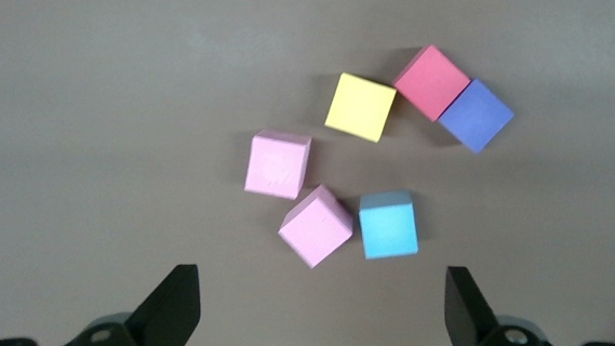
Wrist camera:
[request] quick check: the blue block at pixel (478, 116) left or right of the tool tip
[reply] right
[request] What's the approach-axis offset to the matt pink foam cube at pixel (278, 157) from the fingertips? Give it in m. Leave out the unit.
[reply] 0.313
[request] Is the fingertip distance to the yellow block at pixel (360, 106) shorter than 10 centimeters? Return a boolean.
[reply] False
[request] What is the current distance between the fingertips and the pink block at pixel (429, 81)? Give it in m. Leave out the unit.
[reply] 0.331
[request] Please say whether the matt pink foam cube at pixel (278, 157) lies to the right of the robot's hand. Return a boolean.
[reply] False
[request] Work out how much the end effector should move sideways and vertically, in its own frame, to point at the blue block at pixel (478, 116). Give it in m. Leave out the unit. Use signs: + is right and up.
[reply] (0.153, 0.053)
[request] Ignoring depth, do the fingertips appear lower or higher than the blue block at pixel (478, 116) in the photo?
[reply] Lower
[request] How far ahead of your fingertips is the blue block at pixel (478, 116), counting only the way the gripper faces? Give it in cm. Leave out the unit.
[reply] 30.4
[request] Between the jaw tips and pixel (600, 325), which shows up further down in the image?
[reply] Pixel (600, 325)
